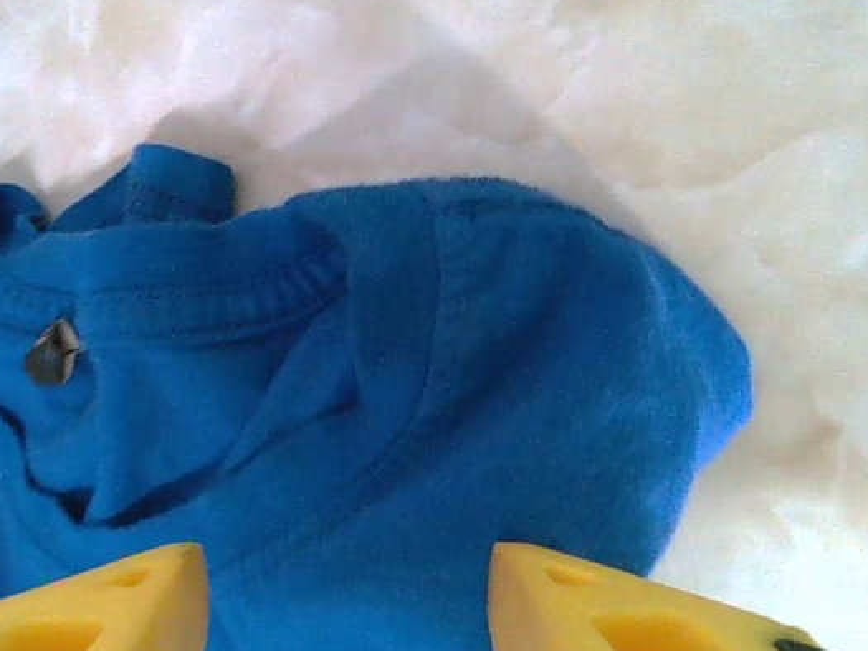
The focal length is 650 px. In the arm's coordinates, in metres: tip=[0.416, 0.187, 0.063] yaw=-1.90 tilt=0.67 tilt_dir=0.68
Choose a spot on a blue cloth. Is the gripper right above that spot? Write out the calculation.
Blue cloth: at (346, 389)
Going straight down, the gripper lands at: (393, 543)
Error right in the image: about -0.015 m
Error up in the image: about 0.022 m
Image right, in the arm's axes = (cos(yaw), sin(yaw)) = (cos(-1.90), sin(-1.90)) = (-0.323, -0.946)
Image up, in the arm's axes = (-sin(yaw), cos(yaw)) = (0.946, -0.323)
Move = error right * image right + error up * image up = -0.015 * (-0.323, -0.946) + 0.022 * (0.946, -0.323) = (0.026, 0.007) m
New position = tip + move = (0.416, 0.187) + (0.026, 0.007) = (0.442, 0.194) m
Distance to move = sqrt(0.026^2 + 0.007^2) = 0.027 m
Lined up (within 0.02 m)? 0.027 >= 0.02, so no
